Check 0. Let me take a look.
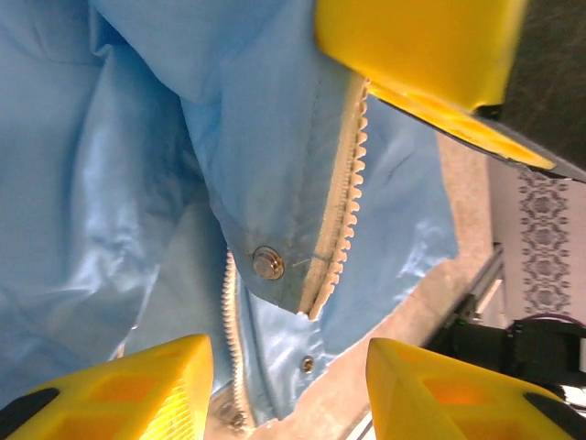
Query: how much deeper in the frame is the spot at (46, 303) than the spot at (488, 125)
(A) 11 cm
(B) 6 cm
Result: (B) 6 cm
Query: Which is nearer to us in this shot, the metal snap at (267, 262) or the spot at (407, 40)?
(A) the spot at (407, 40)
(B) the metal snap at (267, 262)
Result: (A) the spot at (407, 40)
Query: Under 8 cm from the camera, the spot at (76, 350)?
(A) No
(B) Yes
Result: (A) No
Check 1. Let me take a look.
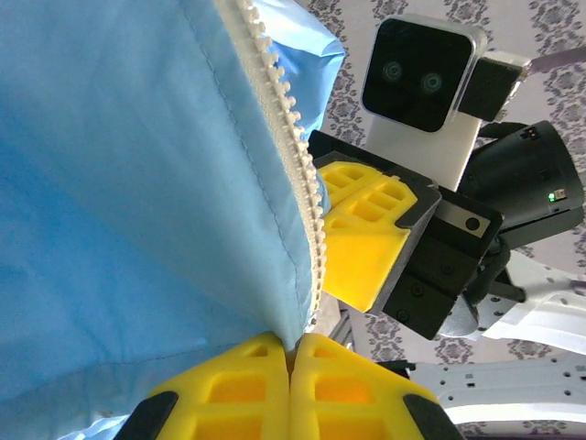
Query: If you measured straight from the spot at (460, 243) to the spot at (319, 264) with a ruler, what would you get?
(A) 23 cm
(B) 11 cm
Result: (B) 11 cm
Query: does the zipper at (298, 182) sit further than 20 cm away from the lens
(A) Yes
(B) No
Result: (B) No
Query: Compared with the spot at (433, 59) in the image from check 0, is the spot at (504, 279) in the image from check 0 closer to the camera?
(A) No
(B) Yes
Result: (A) No
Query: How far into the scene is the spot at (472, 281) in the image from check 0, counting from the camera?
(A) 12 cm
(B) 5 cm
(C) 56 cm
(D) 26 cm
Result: (C) 56 cm
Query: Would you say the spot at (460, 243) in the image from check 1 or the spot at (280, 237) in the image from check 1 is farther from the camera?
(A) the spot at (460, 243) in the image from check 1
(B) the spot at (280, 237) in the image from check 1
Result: (A) the spot at (460, 243) in the image from check 1
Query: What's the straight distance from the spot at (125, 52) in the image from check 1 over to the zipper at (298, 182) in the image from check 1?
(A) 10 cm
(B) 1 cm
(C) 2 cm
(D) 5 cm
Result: (D) 5 cm
